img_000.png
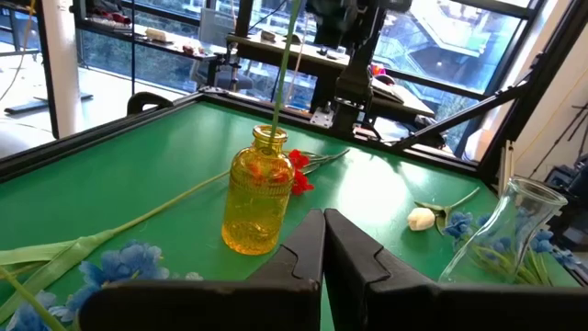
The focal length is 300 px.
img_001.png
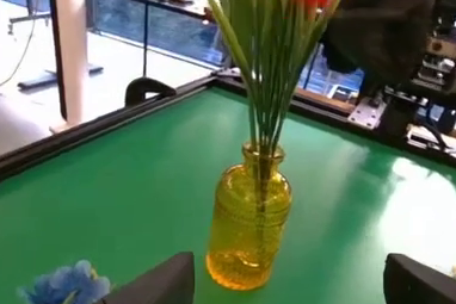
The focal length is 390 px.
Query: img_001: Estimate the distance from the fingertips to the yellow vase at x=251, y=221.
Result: The distance from the fingertips to the yellow vase at x=251, y=221 is 212 millimetres.
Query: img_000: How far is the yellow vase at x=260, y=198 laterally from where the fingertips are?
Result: Laterally, the yellow vase at x=260, y=198 lies away from the gripper tips by 47 millimetres to the left.
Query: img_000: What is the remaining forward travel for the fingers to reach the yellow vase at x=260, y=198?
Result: The axial distance from the jaws to the yellow vase at x=260, y=198 is 174 millimetres.
